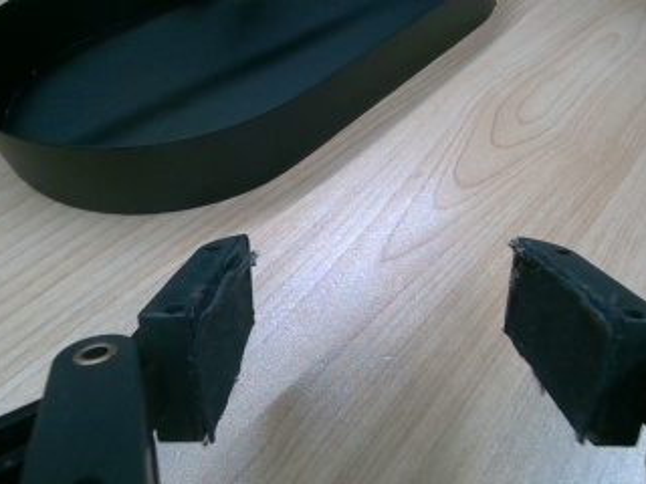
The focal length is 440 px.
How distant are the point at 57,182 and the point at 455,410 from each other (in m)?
0.15

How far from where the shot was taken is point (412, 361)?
12.3cm

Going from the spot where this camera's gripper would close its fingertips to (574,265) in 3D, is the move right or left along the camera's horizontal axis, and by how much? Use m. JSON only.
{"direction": "right", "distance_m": 0.033}

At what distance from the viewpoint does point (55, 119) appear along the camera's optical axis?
0.633 ft

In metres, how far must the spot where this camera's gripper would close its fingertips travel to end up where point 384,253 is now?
0.03

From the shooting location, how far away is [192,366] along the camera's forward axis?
0.07 m

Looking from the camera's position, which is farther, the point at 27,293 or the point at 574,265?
the point at 27,293

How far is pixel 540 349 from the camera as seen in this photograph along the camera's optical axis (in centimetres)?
8.4

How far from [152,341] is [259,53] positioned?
0.624 feet

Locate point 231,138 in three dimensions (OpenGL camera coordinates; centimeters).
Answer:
(-3.0, 3.4, -14.6)

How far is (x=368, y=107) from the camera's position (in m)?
0.19

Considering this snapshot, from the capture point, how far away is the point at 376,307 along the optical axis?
0.13 m

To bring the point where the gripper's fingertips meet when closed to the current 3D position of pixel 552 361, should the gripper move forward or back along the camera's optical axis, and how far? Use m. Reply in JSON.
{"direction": "back", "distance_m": 0.034}

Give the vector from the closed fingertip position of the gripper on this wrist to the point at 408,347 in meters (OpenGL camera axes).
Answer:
(0.011, -0.023, -0.012)

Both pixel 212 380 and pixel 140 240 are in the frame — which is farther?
pixel 140 240

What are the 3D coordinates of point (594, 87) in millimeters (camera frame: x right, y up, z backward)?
(127, 73, -200)

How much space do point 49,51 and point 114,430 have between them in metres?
0.23

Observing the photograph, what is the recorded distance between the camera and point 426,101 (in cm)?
19.6

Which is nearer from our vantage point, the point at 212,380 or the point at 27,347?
the point at 212,380

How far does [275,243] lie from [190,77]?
0.11 m

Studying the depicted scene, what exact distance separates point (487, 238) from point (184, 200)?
107 mm

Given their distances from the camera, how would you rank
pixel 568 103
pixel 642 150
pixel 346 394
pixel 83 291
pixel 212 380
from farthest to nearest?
pixel 568 103 → pixel 642 150 → pixel 83 291 → pixel 346 394 → pixel 212 380

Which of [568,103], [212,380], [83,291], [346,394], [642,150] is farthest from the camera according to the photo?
[568,103]

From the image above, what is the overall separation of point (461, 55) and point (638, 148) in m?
0.09

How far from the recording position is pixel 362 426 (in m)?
0.11

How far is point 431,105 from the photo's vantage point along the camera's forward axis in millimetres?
195

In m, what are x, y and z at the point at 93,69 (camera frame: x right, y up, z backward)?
(-0.111, 0.084, -0.216)
